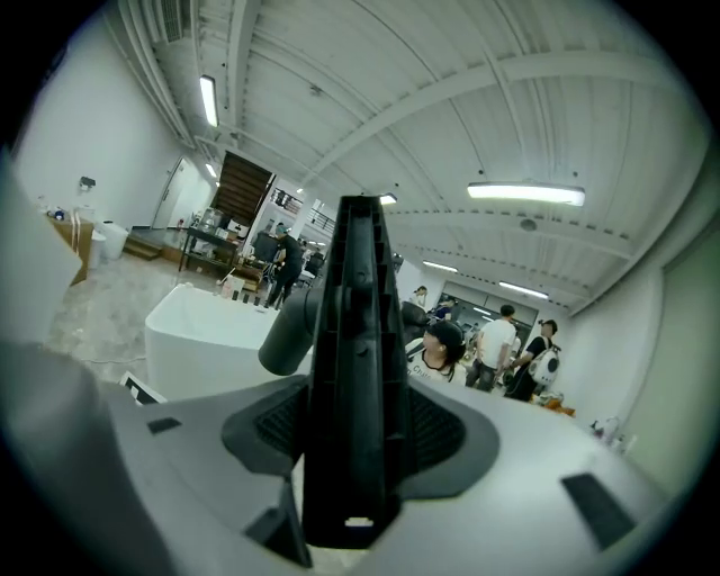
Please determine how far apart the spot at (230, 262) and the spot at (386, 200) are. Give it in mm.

Somewhere around 3347 millimetres.

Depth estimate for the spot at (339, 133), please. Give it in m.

Around 1.815 metres.

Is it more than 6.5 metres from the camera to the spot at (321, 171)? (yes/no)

No.

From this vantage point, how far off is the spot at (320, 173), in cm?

Roughly 303.2 centimetres.

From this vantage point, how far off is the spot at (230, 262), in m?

The depth is 3.051 metres.

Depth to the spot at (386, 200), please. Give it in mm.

About 2602 millimetres from the camera.

